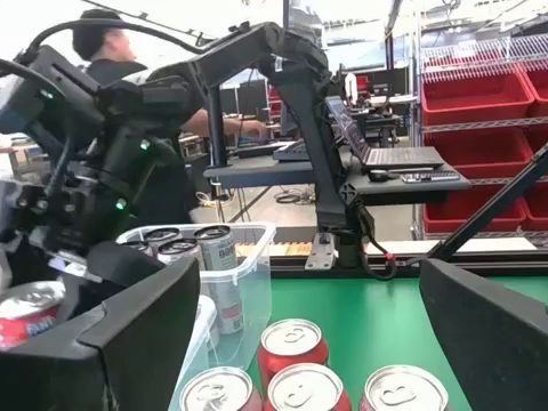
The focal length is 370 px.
camera range to the spot at (534, 178)	22.6 inches
deeper of the spot at (49, 95) and the spot at (474, 107)	the spot at (474, 107)
the spot at (110, 159) camera distance	12.6 inches
